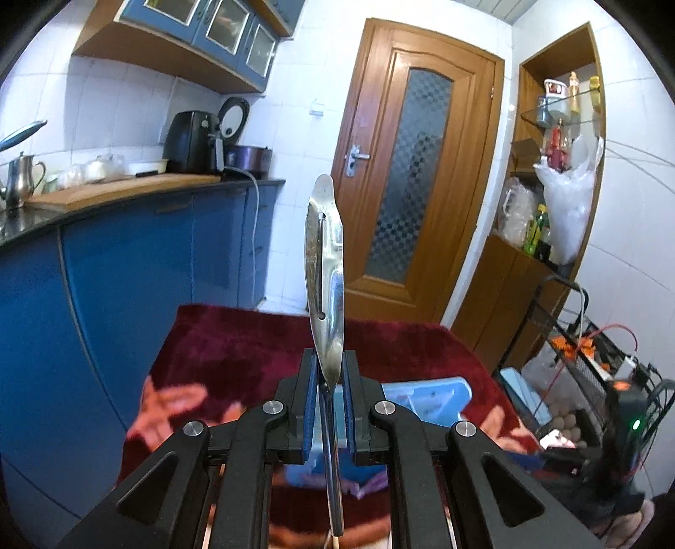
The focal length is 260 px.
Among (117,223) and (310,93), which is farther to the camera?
(310,93)

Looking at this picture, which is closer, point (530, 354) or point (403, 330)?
point (403, 330)

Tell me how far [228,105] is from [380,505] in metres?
1.539

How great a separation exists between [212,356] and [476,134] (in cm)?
157.0

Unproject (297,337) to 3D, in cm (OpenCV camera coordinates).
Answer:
(-6.1, 8.4, 44.9)

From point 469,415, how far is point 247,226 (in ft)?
3.737

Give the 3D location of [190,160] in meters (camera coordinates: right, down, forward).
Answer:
(-0.564, -0.510, 0.837)

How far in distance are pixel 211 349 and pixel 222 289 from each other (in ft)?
2.519

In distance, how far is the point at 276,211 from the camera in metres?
1.473

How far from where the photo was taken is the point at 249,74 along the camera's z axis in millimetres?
947

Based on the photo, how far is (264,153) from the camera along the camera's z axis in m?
1.180

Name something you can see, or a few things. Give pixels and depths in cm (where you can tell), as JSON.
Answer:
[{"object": "wooden door", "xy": [414, 178], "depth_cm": 127.7}, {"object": "steel slotted spoon", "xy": [324, 262], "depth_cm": 11.3}, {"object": "wire cart", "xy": [591, 363]}]

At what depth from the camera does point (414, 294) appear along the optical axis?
5.030 ft

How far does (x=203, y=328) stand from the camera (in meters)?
0.405

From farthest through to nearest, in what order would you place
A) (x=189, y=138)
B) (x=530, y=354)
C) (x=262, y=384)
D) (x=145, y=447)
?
(x=189, y=138), (x=530, y=354), (x=262, y=384), (x=145, y=447)

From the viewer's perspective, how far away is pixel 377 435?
0.238ft

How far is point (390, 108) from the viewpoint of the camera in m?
1.127

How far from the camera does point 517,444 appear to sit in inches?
10.85
